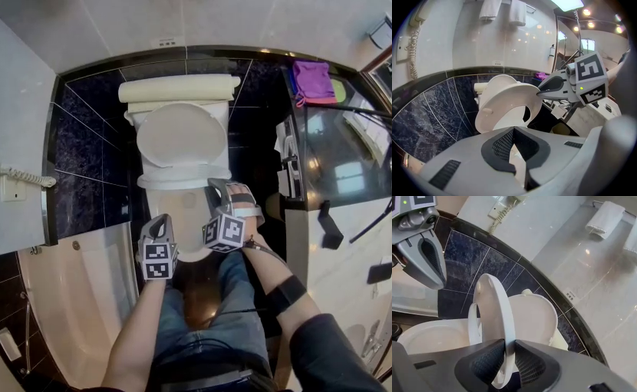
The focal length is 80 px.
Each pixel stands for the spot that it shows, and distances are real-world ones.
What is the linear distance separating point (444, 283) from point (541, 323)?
330 millimetres

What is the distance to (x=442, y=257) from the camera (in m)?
0.13

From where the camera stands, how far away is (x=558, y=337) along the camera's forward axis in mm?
338

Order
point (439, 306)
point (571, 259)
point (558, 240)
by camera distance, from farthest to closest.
point (439, 306), point (558, 240), point (571, 259)

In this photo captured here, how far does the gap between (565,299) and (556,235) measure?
48.2cm

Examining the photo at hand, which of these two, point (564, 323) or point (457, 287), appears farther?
point (457, 287)

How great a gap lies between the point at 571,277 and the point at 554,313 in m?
0.28

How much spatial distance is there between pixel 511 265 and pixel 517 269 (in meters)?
0.07

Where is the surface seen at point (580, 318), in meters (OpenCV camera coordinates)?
(0.345, 0.119, 0.337)

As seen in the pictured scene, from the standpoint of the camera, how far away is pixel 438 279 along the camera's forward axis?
0.10 meters

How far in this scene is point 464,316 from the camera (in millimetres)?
805

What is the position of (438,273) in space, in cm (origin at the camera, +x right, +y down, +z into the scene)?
(-13.4, -3.8, 10.6)

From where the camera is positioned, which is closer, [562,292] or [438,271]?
[438,271]

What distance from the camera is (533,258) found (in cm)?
62.6

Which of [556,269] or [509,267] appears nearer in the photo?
[556,269]

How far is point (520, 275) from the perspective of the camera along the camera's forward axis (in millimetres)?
699

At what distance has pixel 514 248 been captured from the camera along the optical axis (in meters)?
0.51

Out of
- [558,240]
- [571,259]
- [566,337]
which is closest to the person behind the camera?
[566,337]

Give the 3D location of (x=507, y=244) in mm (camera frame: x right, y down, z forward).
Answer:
(-42, -314, 467)

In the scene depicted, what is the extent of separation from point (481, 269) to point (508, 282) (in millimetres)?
285

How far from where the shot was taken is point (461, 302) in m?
0.64

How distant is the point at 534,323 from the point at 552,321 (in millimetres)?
77

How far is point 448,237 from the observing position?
29.0cm
